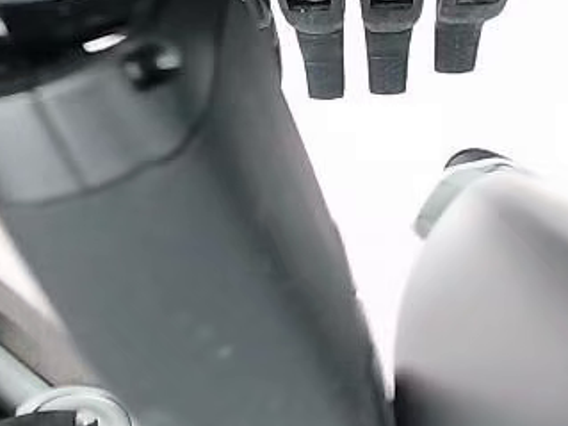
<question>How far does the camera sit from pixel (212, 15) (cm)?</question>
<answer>6.3</answer>
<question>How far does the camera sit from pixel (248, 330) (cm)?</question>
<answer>7.9</answer>
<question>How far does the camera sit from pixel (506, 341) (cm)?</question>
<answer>14.2</answer>
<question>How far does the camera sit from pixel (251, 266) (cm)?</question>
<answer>7.4</answer>
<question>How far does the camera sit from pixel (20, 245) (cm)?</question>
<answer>6.7</answer>
